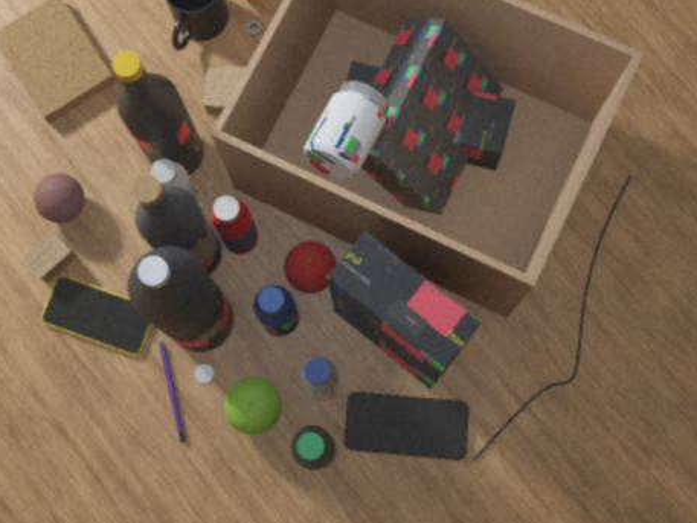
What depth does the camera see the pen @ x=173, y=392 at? I'd say 1.31 m.
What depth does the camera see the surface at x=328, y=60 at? I'd say 1.41 m.
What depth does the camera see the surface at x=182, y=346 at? I'd say 1.31 m.
